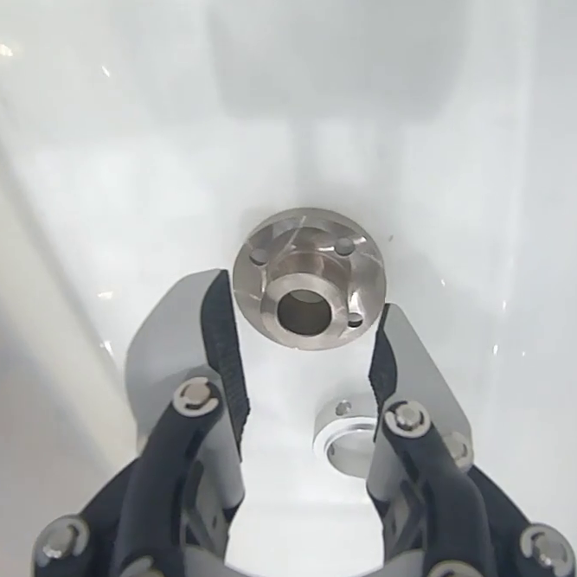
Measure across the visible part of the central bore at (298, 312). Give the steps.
Real size ≈ 1.8 cm
Edges: (277, 312), (331, 312)
Apparent size = 331 - 277 = 54 px
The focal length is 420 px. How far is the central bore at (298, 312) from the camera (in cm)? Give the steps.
Depth = focal length · real size / apparent size = 420 · 1.8 / 54 = 14.0 cm
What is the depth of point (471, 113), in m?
0.12
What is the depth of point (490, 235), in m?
0.14
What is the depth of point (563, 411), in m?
0.18
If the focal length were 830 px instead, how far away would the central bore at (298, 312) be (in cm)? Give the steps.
Depth = focal length · real size / apparent size = 830 · 1.8 / 54 = 27.7 cm
